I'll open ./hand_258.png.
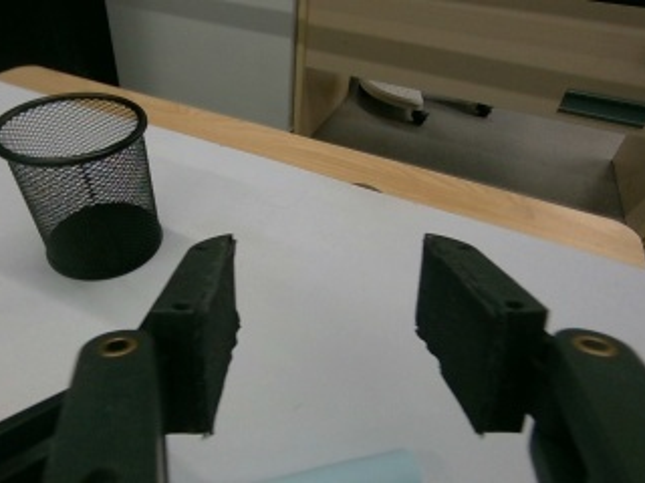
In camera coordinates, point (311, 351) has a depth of 10.6 in.
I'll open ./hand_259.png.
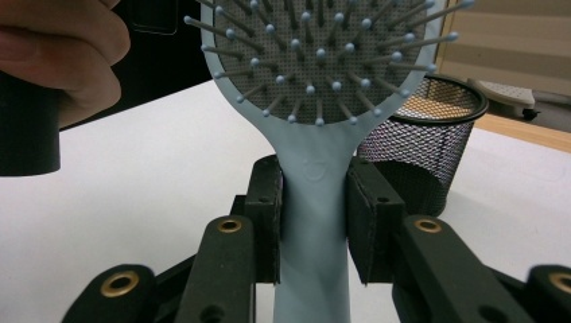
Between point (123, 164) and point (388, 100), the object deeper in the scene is point (123, 164).
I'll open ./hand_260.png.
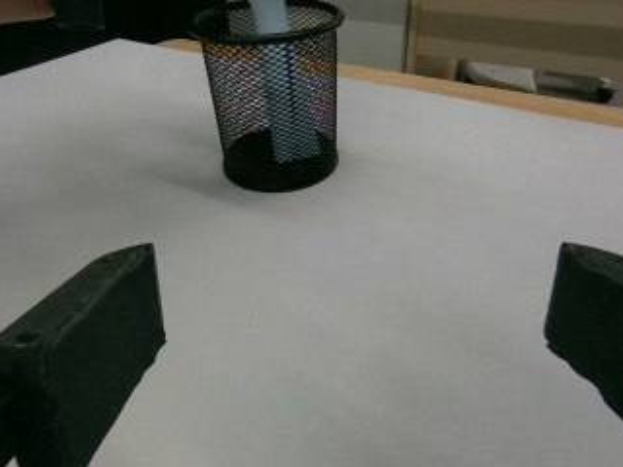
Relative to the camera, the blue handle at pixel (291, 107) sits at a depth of 9.7 in.
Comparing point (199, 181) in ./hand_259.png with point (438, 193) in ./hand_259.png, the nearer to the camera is point (438, 193) in ./hand_259.png.
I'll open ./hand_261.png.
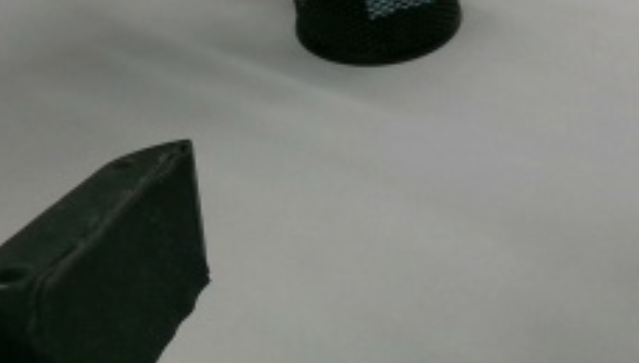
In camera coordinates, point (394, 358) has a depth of 6.7 in.
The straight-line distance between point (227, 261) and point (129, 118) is 3.8 in.
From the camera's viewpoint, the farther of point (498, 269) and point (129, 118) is point (129, 118).
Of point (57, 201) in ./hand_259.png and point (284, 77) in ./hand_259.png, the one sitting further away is point (57, 201) in ./hand_259.png.
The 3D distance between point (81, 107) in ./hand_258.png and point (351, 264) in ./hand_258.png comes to 8.7 in.
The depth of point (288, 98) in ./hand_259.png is 3.3 in.
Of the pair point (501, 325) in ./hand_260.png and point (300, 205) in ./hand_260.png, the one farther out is point (300, 205) in ./hand_260.png.
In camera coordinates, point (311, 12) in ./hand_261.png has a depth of 10.8 in.
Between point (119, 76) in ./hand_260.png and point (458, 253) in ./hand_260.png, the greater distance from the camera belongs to point (119, 76) in ./hand_260.png.
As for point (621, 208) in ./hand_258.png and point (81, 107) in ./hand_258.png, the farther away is point (621, 208) in ./hand_258.png.
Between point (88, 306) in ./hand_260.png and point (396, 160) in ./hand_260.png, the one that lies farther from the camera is point (396, 160) in ./hand_260.png.
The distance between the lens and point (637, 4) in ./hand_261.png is 11.1 in.
